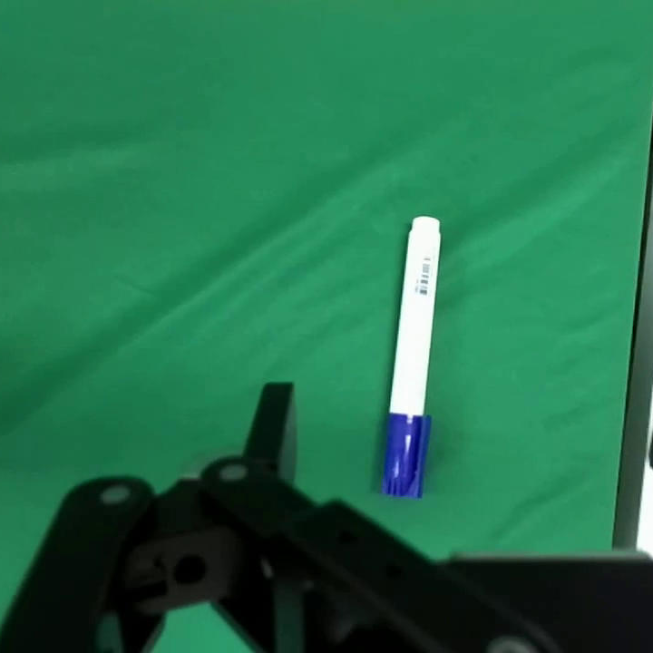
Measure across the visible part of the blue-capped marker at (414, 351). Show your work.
Actual span ≈ 13.4 cm
Edge pixels: (403, 496), (425, 216)
Apparent span = √((425 − 403)² + (496 − 216)²) = 281 px
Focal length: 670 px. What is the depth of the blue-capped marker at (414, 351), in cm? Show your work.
Depth = focal length × actual span / apparent span = 670 × 13.4 / 281 = 32.0 cm
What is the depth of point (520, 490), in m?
0.323
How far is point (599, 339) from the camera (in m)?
0.341
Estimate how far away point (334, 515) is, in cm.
9.6
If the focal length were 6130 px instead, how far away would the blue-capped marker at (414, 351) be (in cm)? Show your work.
Depth = focal length × actual span / apparent span = 6130 × 13.4 / 281 = 292.3 cm
